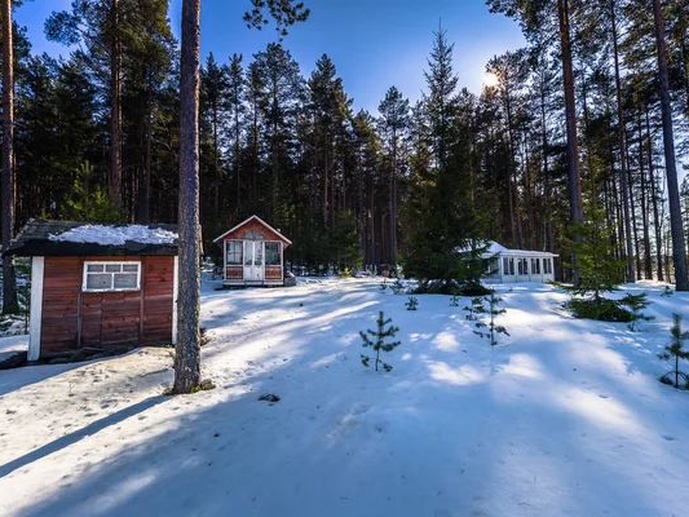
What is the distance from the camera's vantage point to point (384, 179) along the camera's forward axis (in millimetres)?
36755

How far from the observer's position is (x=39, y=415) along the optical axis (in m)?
4.68

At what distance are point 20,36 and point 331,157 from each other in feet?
68.2

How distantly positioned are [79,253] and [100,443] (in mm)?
5762

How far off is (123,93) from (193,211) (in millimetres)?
16760

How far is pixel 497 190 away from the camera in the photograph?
25.5 m

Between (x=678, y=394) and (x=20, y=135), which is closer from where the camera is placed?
(x=678, y=394)

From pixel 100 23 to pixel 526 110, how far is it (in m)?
26.5

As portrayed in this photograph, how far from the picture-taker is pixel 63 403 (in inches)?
199

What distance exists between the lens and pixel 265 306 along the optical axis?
12.1m

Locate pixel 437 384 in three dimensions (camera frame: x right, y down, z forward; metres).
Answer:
(1.47, 1.96, 4.79)

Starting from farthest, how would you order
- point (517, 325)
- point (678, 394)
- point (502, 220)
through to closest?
point (502, 220), point (517, 325), point (678, 394)

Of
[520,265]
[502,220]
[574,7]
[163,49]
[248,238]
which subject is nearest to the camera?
[574,7]

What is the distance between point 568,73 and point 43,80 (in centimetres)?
3096

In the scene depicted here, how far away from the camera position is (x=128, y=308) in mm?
8313

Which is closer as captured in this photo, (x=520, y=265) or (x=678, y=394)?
(x=678, y=394)

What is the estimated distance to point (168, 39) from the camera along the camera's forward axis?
1640 cm

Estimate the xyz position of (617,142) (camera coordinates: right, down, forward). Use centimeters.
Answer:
(1873, -792, 2037)

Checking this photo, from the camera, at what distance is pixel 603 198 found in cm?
2836

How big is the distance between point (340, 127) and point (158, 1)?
686 inches

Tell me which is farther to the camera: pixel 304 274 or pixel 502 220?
pixel 502 220

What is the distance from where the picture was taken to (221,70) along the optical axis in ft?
84.9

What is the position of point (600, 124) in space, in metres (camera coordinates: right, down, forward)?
(14.60, -7.61, 16.97)
